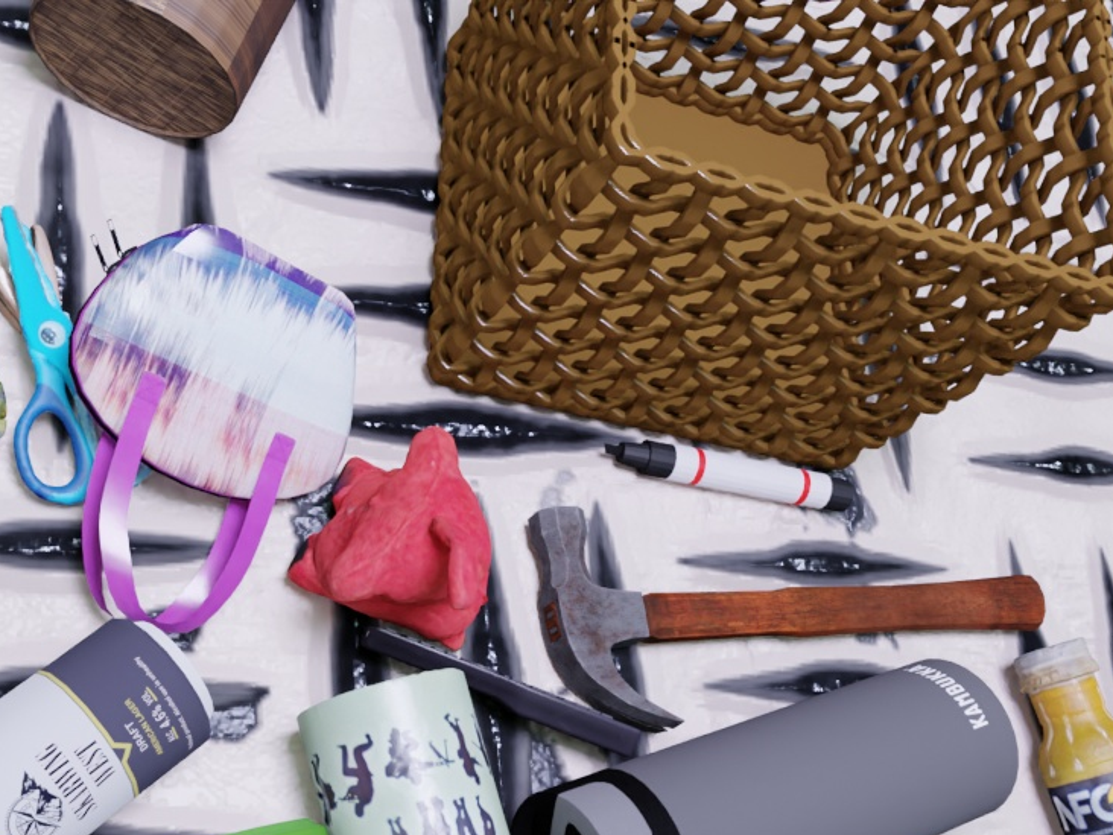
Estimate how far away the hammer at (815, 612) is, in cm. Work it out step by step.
Edge pixels: (528, 544), (1043, 622)
True size across the view ~ 27.1 cm
Apparent size = sqrt((1043 - 528)**2 + (622 - 544)**2) = 521 px
Focal length ~ 1400 px
Distance = focal length * true size / apparent size = 1400 * 27.1 / 521 = 72.8 cm
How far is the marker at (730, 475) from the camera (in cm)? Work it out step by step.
Edge pixels: (604, 449), (855, 496)
True size across the view ~ 13.5 cm
Apparent size = sqrt((855 - 604)**2 + (496 - 449)**2) = 255 px
Distance = focal length * true size / apparent size = 1400 * 13.5 / 255 = 74.1 cm
